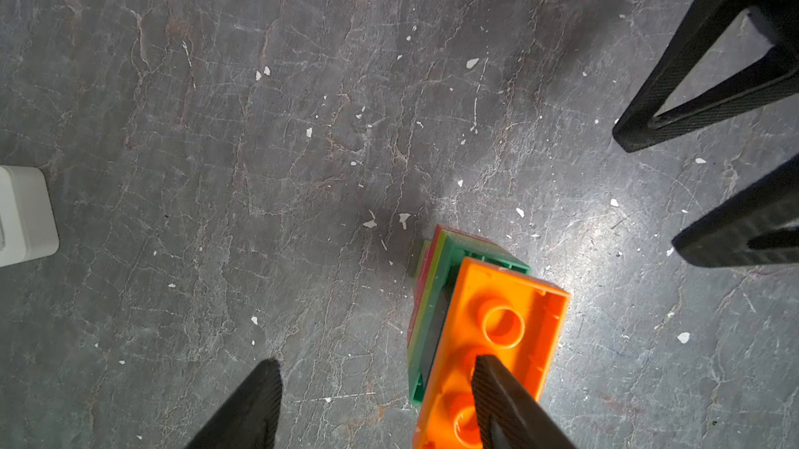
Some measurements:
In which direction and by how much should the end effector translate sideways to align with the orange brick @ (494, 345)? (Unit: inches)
1.4 inches to the right
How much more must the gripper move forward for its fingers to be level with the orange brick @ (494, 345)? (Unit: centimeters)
0.7 centimeters
